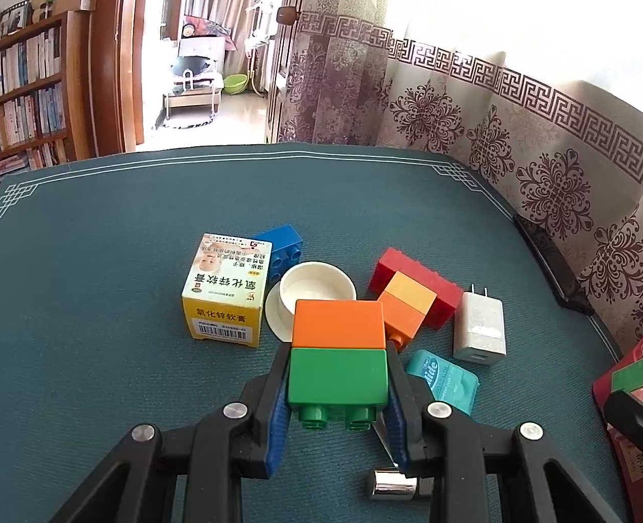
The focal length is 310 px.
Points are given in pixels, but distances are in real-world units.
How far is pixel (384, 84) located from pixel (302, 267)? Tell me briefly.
Around 20 in, point to point.
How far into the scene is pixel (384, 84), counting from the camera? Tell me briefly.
The depth is 21 in.
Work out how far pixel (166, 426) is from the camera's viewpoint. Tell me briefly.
That's 5 in.
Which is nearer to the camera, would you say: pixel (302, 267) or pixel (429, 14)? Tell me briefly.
That's pixel (302, 267).
